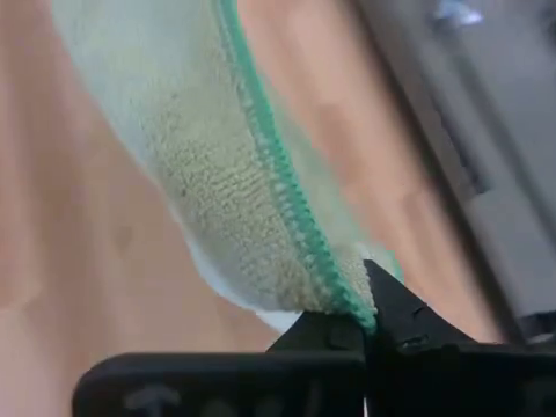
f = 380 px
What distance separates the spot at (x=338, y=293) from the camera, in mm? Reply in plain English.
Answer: Along the camera's viewing axis, the spot at (x=338, y=293) is 81 mm out.
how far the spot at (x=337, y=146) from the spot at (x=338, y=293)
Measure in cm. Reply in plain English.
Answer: The vector from the spot at (x=337, y=146) to the spot at (x=338, y=293) has a length of 31.0 cm.
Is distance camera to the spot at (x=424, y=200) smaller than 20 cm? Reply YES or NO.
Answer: NO.
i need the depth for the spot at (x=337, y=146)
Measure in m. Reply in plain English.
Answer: The spot at (x=337, y=146) is at a depth of 0.377 m.
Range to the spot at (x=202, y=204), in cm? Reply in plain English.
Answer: The distance between the lens and the spot at (x=202, y=204) is 12.2 cm.
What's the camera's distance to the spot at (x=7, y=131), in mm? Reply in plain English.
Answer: The spot at (x=7, y=131) is at a depth of 298 mm.
